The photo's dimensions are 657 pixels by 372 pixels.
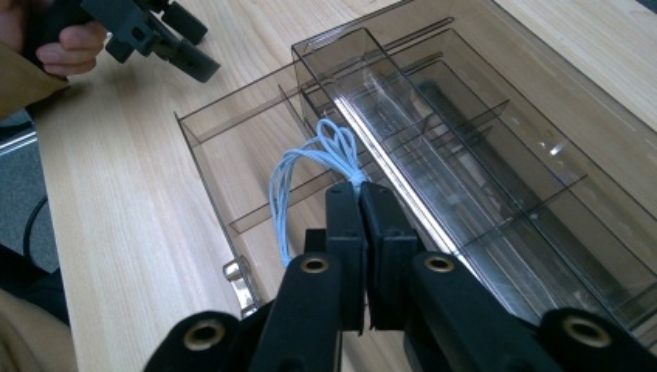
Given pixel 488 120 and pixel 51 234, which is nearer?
pixel 488 120

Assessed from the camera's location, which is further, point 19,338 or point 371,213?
point 19,338

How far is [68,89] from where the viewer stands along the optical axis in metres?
0.347

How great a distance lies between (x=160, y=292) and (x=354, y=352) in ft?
0.492

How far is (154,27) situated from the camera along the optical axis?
0.861 feet

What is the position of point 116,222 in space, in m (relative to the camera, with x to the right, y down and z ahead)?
(-0.176, 0.031, 0.280)

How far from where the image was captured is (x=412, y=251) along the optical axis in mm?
76

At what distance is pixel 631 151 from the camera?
0.609 feet

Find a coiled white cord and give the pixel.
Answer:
(333, 161)

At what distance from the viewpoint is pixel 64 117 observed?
0.332 m

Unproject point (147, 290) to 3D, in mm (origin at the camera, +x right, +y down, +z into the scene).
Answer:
(-136, 80, 254)

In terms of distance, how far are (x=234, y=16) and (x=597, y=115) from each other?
36.1 cm

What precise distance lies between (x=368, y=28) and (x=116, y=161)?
249 millimetres

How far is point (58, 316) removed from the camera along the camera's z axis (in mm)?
325

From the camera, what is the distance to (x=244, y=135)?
1.026 feet

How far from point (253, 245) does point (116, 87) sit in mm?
231

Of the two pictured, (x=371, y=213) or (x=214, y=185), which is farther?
(x=214, y=185)

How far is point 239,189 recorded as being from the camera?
0.943 feet
